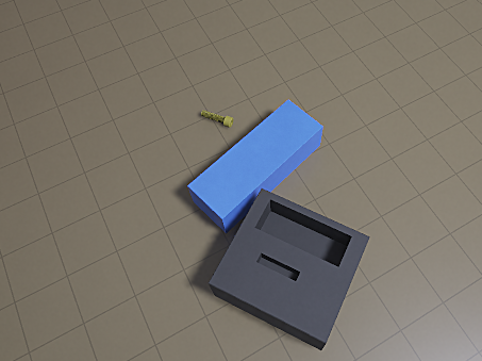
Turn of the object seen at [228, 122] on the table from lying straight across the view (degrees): 23
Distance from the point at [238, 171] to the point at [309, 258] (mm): 86
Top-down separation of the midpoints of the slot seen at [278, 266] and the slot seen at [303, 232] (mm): 30
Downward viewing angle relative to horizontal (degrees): 64
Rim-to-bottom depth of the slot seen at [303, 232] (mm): 22
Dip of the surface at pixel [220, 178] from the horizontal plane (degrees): 0
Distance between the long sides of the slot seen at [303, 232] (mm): 24
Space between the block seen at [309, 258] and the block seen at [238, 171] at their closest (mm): 5
